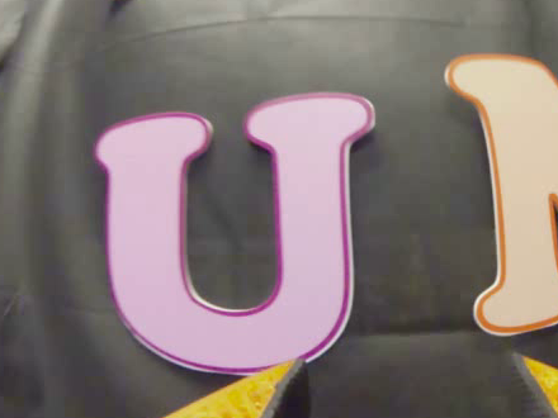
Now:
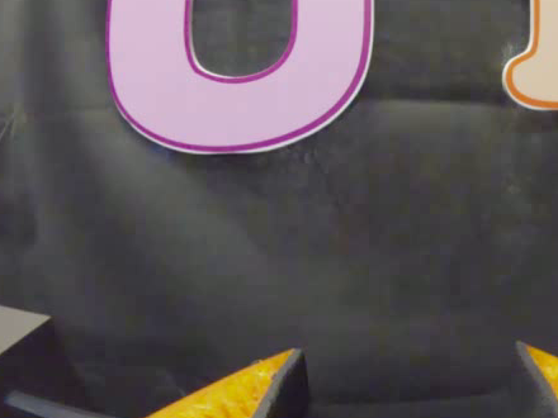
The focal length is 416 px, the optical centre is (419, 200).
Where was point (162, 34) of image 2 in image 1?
[160, 261]
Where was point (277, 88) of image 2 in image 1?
[268, 323]
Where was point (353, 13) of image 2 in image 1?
[333, 253]
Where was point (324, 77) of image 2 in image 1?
[310, 318]
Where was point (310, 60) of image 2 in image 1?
[296, 302]
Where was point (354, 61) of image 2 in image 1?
[337, 304]
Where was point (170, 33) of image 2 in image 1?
[167, 260]
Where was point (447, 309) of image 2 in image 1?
out of view
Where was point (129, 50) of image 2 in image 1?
[130, 265]
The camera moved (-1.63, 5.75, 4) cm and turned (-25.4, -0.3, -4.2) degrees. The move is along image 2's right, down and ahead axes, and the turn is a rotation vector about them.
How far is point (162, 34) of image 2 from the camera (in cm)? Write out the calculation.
In image 1: (160, 261)
Lens distortion: too large to triangulate
Depth by eye ~ 27.3 cm
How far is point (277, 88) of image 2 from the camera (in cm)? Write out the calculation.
In image 1: (268, 323)
Lens distortion: too large to triangulate
Depth by eye ~ 29.3 cm
